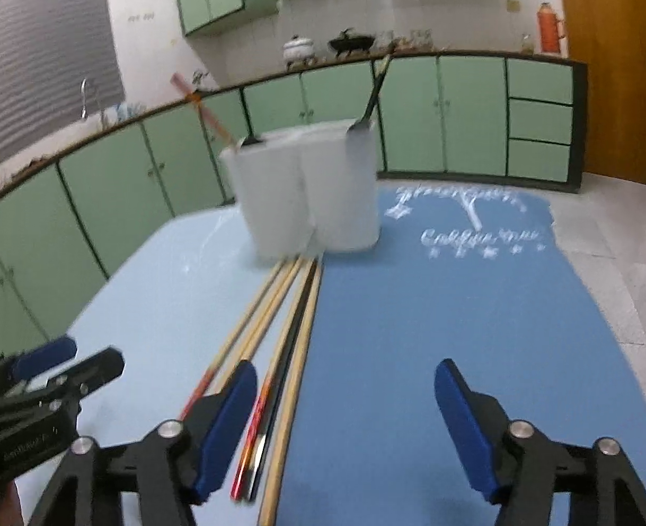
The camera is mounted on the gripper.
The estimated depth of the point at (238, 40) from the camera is 2.29 m.
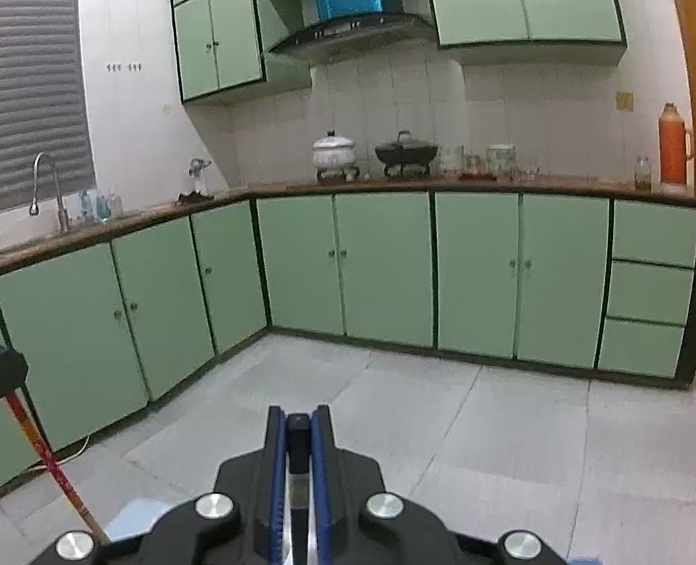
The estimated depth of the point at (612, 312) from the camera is 1.55 m.
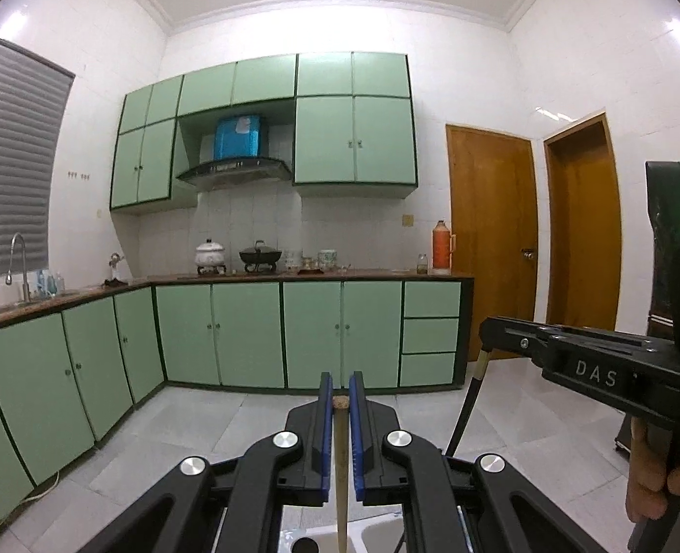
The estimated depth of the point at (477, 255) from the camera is 2.32 m.
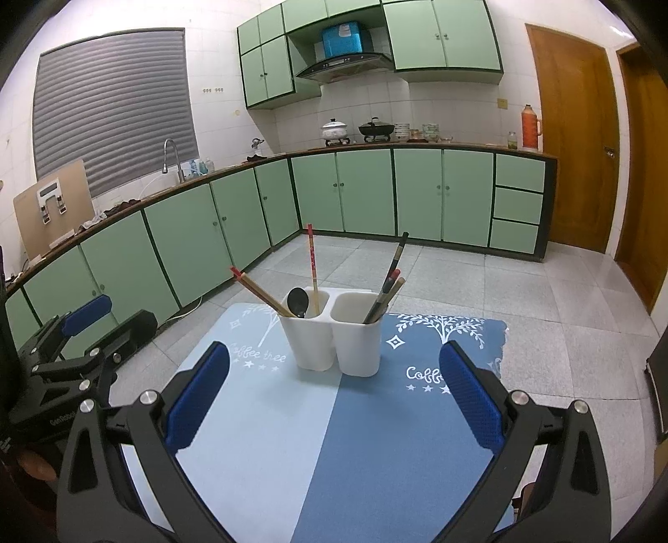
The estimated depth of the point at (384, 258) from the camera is 1.82 m.
